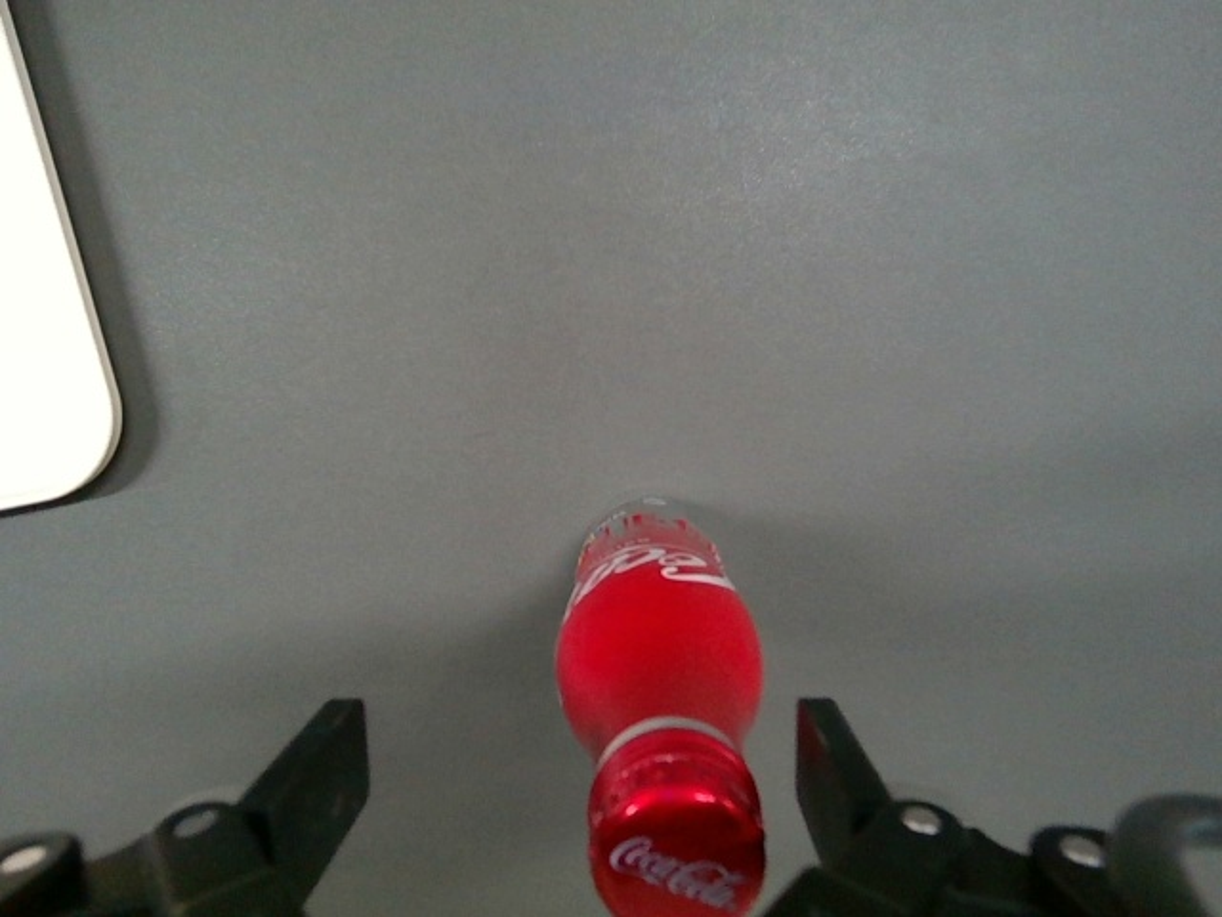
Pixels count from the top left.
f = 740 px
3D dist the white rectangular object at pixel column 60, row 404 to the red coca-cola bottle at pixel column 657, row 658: 253 millimeters
